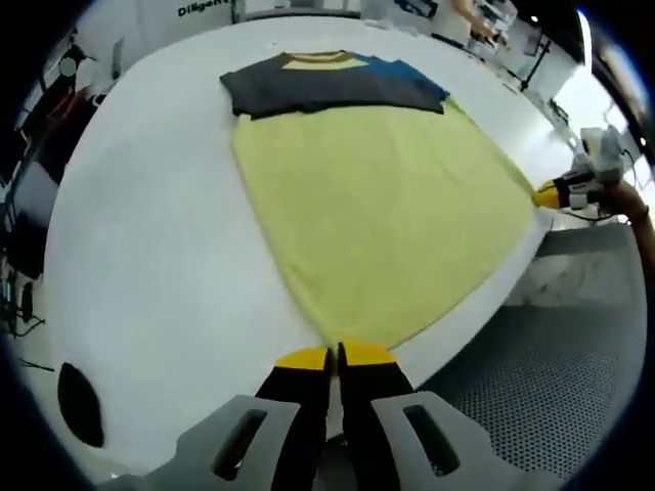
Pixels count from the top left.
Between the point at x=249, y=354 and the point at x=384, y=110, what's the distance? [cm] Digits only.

27.3

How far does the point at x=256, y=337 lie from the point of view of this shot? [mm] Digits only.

117

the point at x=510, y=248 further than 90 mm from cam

Yes

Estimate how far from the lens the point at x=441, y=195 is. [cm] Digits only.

17.6

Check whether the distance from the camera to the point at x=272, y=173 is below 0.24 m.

Yes

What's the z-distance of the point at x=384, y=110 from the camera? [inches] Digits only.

8.6

